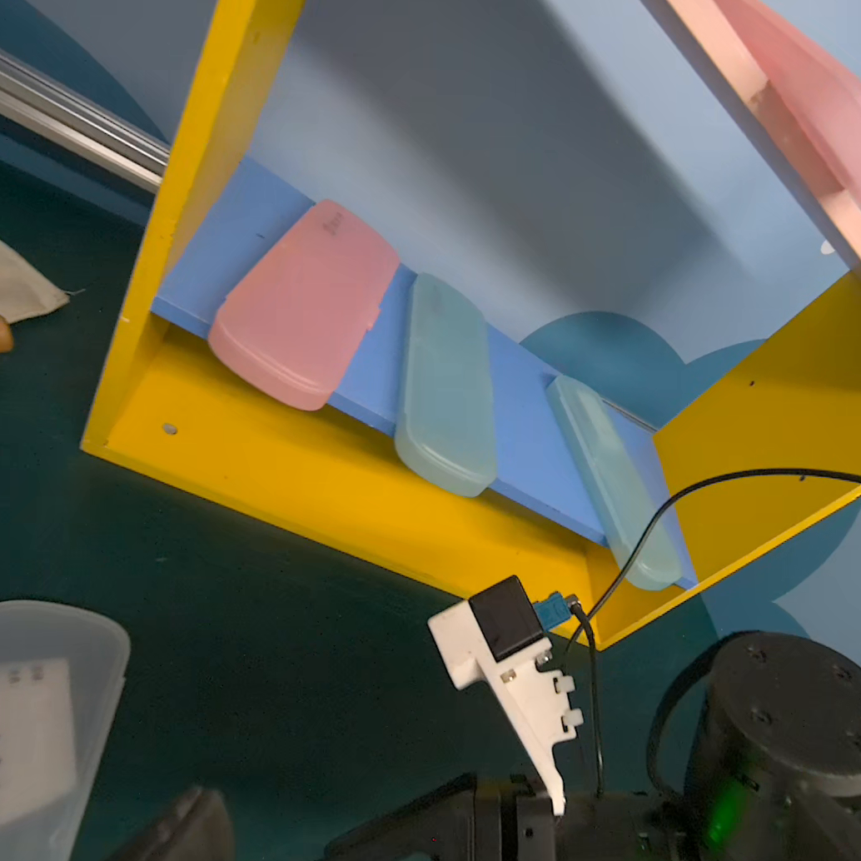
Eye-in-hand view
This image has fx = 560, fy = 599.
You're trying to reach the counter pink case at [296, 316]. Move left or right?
Left
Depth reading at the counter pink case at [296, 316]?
About 33.9 centimetres
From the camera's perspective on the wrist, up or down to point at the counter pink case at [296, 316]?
Up
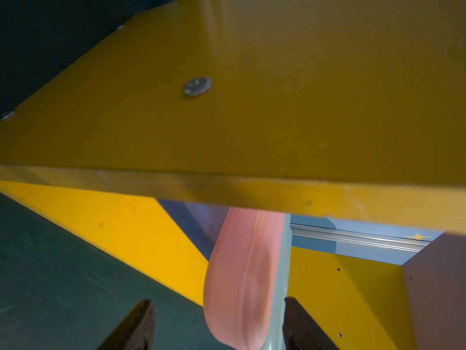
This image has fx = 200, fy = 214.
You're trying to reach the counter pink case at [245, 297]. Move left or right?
Right
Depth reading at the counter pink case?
About 7.9 centimetres
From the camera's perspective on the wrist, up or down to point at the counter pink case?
Up
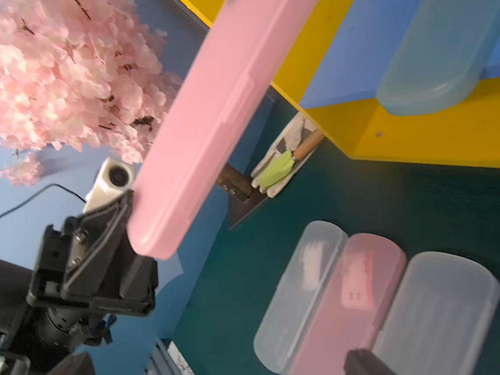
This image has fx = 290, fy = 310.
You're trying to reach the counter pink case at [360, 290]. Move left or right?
Right
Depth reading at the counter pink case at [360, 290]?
About 35.8 centimetres
